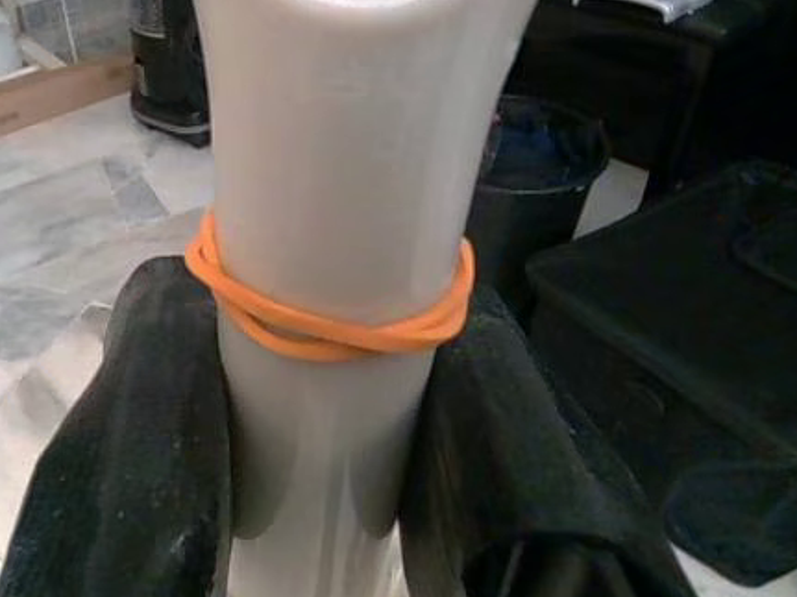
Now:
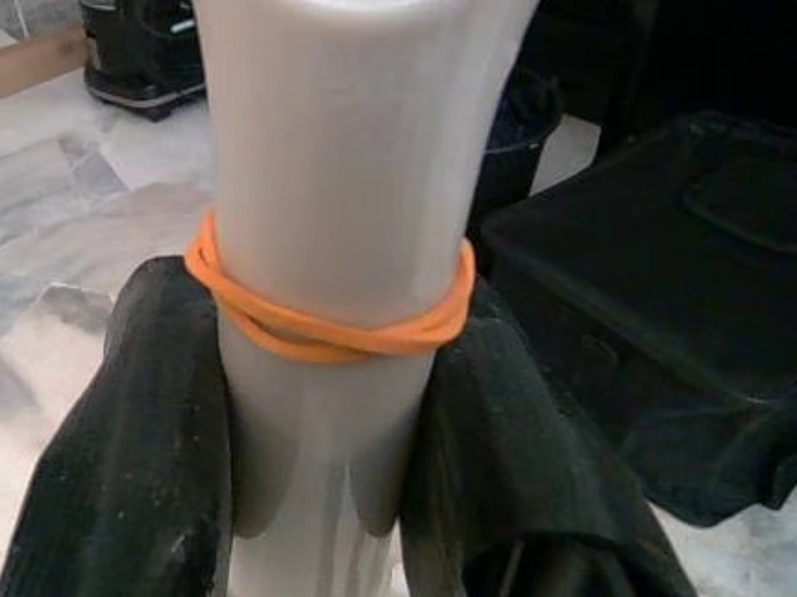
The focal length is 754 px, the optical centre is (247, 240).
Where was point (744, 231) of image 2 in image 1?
[796, 284]
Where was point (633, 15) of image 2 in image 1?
[686, 63]
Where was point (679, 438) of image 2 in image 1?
[725, 492]
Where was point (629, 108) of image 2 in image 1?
[678, 154]
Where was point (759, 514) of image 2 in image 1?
out of view
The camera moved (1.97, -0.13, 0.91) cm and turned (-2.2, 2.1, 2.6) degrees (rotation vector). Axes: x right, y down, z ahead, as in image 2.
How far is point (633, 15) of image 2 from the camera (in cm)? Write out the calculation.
In image 1: (686, 63)
Lens distortion: small
Corrected for the turn = (686, 63) rotated by (2.2, -2.1, -2.6) degrees = (645, 17)
Disparity in x = 645 − 633 = 12 px
Pixels from centre = 645 − 247 = 398 px
Depth = (focal length × move right − pixels from centre × move ahead) ÷ disparity = (754 × 1.97 − 398 × 0.91) ÷ 12 = (1485.38 − 362.18) ÷ 12 = 1123.2 ÷ 12 = 93.6 cm
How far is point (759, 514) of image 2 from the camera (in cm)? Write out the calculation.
In image 1: out of view, so can't triangulate
Depth by eye ≈ 85.6 cm
